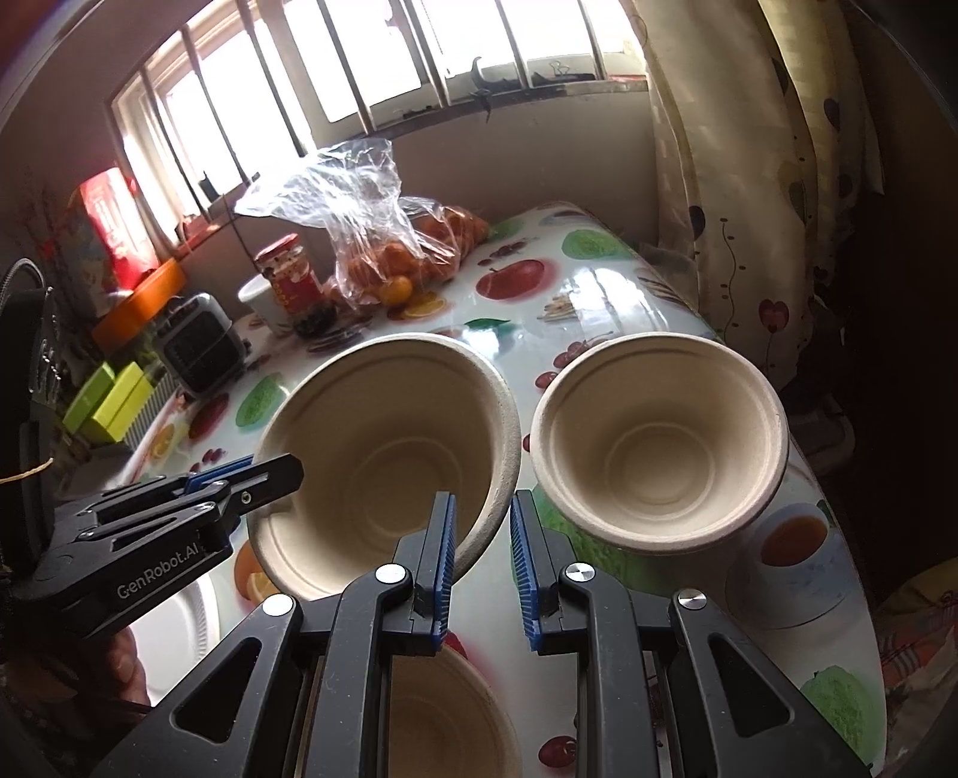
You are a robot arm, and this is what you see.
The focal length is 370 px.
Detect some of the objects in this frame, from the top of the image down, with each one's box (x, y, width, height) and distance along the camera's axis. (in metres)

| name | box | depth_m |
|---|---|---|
| clear plastic bag | [235, 138, 253, 168] | 0.406 |
| orange fruit | [413, 214, 37, 27] | 0.427 |
| orange fruit | [472, 215, 18, 30] | 0.490 |
| glass jar | [254, 233, 82, 105] | 0.384 |
| orange fruit | [376, 241, 41, 37] | 0.407 |
| orange fruit | [347, 257, 34, 31] | 0.418 |
| white cup | [238, 275, 54, 62] | 0.432 |
| orange fruit | [377, 275, 37, 33] | 0.415 |

